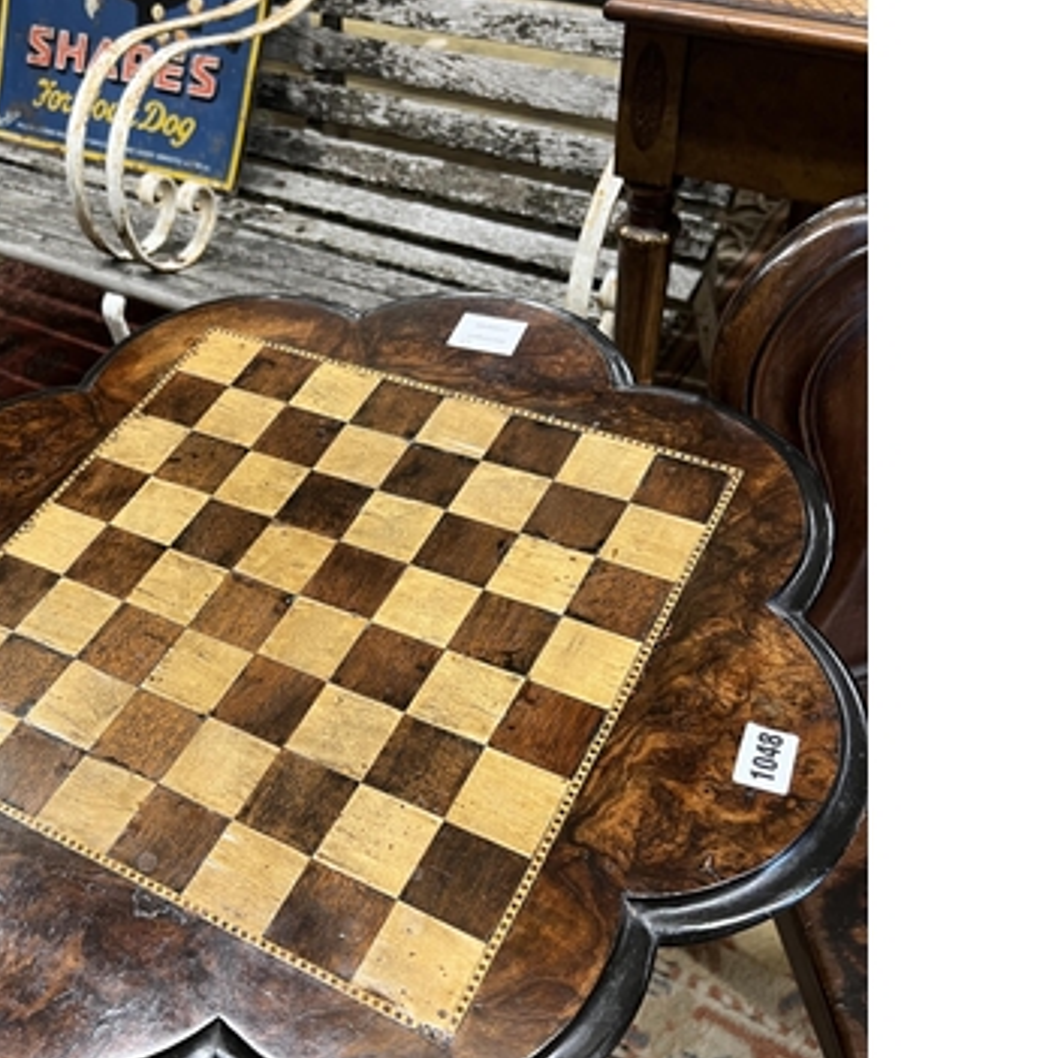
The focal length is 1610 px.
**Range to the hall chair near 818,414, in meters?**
roughly 0.986m

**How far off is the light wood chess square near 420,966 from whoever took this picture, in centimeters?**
roughly 73.9cm

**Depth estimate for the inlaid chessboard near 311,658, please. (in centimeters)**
roughly 85.7cm

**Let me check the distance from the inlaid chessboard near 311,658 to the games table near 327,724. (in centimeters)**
roughly 4.6cm

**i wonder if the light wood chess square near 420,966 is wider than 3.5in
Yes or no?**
no

